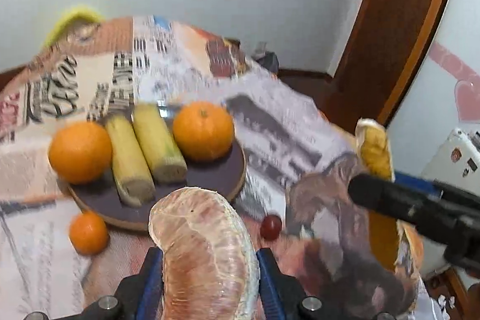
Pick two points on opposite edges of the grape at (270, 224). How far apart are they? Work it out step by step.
Real size ≈ 2.5 cm
Endpoints: (270, 214), (270, 241)
Size in the image = 241 - 214 = 27 px
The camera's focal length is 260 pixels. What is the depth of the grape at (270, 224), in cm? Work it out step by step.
Distance = focal length * real size / size in the image = 260 * 2.5 / 27 = 24.1 cm
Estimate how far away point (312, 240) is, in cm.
23.2
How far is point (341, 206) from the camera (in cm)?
28.7
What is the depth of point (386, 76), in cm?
154.0
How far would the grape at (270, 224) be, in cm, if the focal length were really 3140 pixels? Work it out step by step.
Distance = focal length * real size / size in the image = 3140 * 2.5 / 27 = 290.7 cm
